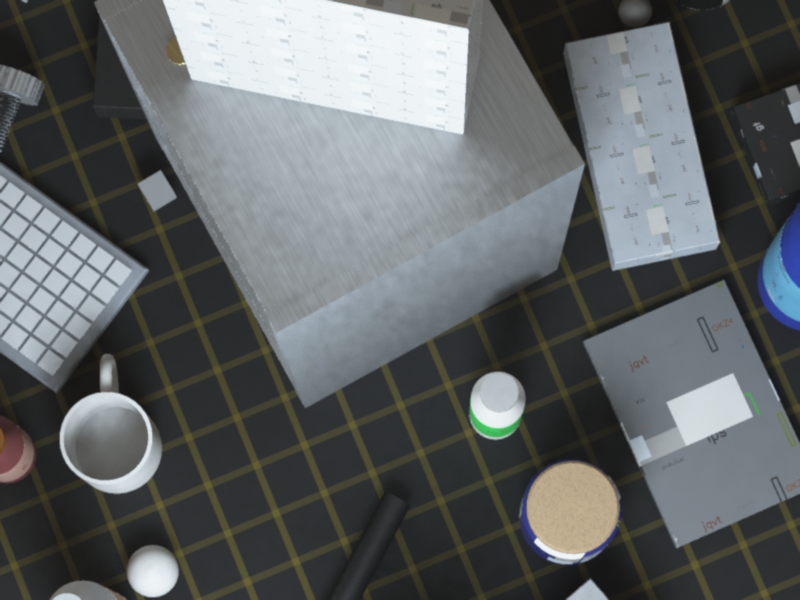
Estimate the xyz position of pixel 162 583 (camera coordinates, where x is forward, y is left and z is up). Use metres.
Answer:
(2.275, 0.195, -0.233)

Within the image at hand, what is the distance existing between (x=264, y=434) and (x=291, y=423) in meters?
0.025

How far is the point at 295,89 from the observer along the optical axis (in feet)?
6.235

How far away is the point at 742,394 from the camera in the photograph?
2321mm

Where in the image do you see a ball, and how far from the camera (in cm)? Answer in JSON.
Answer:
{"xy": [635, 12], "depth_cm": 235.7}

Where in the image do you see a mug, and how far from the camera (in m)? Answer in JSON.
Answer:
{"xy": [110, 437], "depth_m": 2.328}

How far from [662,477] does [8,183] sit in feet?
1.989

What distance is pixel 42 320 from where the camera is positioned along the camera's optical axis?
2335mm

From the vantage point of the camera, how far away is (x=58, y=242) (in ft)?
7.695

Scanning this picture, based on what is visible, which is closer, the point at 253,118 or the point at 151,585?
the point at 253,118

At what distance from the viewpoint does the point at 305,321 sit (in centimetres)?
192.7

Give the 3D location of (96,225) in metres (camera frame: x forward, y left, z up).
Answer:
(2.362, 0.259, 0.064)

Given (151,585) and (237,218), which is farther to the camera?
(151,585)

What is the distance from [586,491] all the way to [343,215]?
0.412 meters

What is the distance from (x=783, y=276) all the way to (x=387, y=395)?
1.165ft

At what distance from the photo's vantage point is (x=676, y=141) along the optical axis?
2329 millimetres

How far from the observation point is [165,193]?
2.342m

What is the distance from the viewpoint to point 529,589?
2.308 meters
